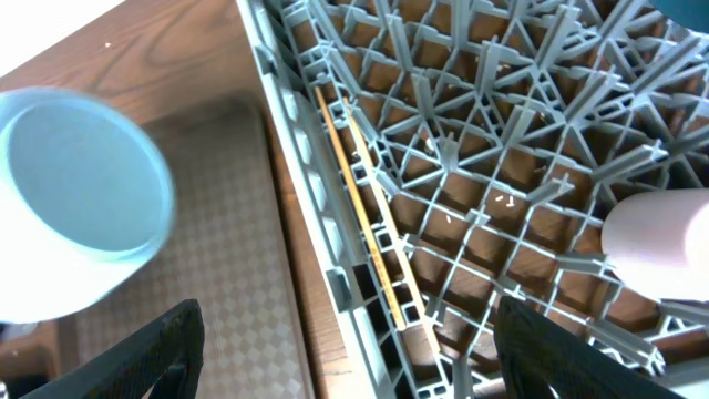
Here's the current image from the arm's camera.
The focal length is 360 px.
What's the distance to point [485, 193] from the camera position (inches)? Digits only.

11.7

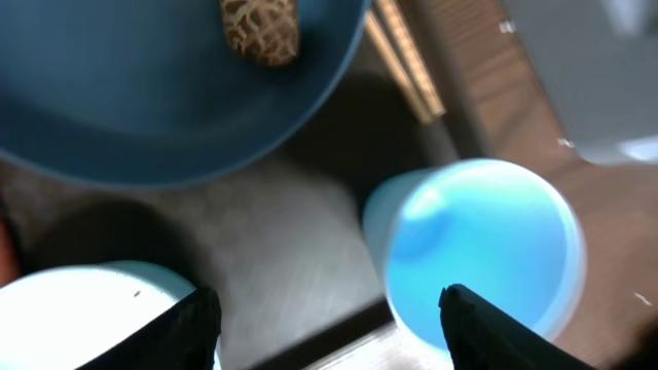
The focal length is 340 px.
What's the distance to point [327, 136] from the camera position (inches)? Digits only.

7.8

